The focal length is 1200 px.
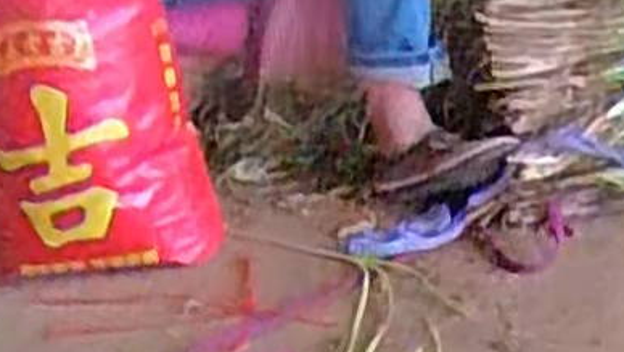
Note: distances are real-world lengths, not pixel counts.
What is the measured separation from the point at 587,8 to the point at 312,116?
0.43m

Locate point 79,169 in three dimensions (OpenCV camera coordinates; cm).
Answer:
(-27.2, -0.7, 146.0)

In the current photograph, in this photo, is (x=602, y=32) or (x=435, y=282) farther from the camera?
(x=602, y=32)

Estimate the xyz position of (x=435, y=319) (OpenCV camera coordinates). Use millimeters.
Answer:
(136, 159, 1323)

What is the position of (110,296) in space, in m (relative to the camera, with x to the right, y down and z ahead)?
(-0.241, 0.145, 1.473)

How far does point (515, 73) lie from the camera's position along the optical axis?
157.9cm

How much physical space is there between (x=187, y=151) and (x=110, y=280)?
0.612 feet

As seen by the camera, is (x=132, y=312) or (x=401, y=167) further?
(x=401, y=167)

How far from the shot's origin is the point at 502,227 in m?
1.55

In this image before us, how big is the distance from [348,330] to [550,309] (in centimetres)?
22.6

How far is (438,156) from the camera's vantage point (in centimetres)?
161.6

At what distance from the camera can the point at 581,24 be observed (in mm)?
1597

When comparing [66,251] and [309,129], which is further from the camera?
[309,129]

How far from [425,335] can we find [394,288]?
0.11 metres

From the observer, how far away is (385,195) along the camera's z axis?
5.465 ft

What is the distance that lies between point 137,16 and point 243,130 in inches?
14.12

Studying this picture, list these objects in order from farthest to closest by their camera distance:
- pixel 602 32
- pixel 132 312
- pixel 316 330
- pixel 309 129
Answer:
pixel 309 129 → pixel 602 32 → pixel 132 312 → pixel 316 330

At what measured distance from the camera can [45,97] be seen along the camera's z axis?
4.786ft

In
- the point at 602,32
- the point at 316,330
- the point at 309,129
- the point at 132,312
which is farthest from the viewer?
the point at 309,129

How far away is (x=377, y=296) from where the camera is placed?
4.514 feet

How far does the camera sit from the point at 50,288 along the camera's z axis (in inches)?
58.88

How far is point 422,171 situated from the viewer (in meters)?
1.61

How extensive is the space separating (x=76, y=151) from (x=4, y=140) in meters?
0.09
